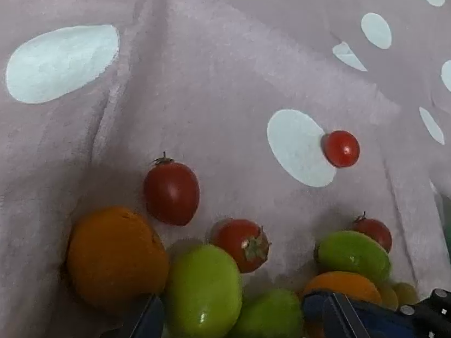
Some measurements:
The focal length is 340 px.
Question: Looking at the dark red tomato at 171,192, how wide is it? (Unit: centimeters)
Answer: 2.9 centimeters

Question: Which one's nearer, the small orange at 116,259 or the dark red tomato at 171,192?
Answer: the small orange

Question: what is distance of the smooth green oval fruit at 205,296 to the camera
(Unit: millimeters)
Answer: 129 millimeters

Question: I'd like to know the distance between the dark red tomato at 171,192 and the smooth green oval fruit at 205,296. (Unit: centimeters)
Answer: 5.3 centimeters

